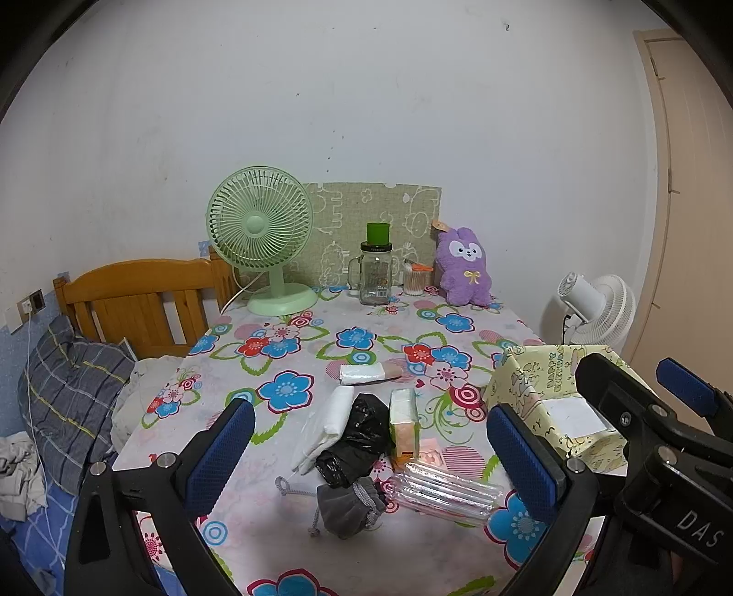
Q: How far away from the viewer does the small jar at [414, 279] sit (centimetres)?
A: 71.6 centimetres
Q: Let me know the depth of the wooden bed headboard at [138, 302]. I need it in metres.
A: 0.709 metres
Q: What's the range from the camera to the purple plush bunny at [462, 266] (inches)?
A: 26.2 inches
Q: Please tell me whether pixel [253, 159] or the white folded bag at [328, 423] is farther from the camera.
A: pixel [253, 159]
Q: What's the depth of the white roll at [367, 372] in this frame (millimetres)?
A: 404 millimetres
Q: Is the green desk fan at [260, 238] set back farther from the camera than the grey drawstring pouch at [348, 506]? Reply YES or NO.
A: YES
